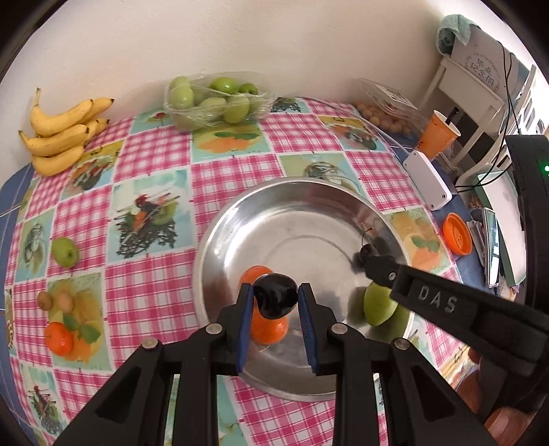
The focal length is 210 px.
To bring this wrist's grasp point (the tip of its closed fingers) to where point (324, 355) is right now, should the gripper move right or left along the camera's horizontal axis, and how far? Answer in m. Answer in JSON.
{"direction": "right", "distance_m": 0.019}

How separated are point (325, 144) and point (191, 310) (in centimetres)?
31.5

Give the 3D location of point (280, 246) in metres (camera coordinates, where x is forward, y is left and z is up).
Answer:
(0.234, -0.008, -0.011)

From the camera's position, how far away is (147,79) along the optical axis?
272 millimetres

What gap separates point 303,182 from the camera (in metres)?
0.241

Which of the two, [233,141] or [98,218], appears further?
[233,141]

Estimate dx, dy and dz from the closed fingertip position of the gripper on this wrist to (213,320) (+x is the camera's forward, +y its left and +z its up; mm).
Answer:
(34, 51, -37)

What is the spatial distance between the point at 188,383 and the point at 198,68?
1.527 ft

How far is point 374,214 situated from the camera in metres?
0.239

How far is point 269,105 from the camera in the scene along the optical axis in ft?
0.993

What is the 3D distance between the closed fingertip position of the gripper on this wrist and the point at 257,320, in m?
0.053

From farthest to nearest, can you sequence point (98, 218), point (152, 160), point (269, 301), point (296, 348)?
point (152, 160) → point (98, 218) → point (296, 348) → point (269, 301)

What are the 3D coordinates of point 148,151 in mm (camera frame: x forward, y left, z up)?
(271, 198, 133)

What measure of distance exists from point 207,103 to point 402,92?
0.545m

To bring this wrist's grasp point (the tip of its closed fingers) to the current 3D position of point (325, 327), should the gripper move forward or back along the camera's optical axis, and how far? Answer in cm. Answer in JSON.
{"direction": "back", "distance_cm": 5.1}

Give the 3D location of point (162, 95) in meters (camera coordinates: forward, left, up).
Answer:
(0.316, 0.227, 0.287)

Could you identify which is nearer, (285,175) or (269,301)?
(269,301)

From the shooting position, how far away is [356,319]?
0.207 meters

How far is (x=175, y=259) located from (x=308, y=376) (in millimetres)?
181

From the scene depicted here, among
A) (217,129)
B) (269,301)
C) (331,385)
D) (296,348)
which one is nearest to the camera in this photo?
(269,301)

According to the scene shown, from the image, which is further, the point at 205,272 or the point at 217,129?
the point at 217,129

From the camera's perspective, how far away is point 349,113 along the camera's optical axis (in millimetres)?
403

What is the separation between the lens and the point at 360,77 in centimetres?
38.2

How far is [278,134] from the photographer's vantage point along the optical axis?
32.0 cm

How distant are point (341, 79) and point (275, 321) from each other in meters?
0.524

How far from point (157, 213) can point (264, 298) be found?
18.7cm

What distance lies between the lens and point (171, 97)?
0.825 ft
